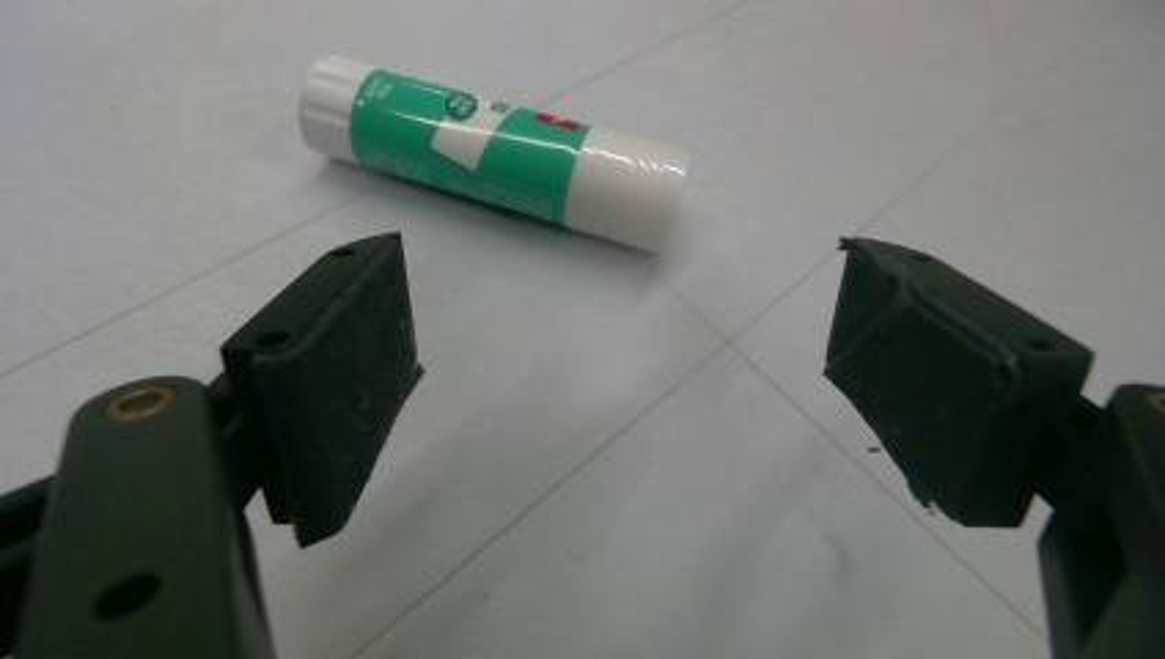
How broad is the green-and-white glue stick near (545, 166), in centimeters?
~2.4 centimeters.
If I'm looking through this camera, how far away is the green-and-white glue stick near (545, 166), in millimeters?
~141 millimeters.
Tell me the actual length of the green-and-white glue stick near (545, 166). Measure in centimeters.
~9.5 centimeters.
